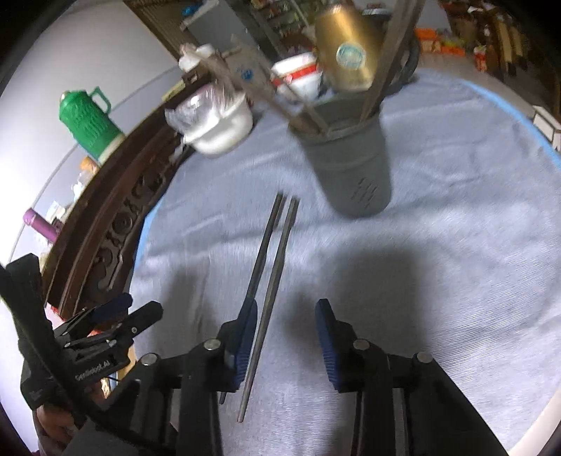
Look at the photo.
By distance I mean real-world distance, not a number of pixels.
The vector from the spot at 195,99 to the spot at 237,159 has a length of 170 mm.
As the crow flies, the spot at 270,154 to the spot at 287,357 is 315 mm.
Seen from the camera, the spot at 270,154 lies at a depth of 351 mm.
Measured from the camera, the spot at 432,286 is 141 mm away.
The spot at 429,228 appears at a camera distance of 164 mm.
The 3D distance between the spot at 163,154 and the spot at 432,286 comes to 700 mm.
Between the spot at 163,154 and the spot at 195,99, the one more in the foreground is the spot at 195,99.
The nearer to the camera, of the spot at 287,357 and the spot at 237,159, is the spot at 287,357.
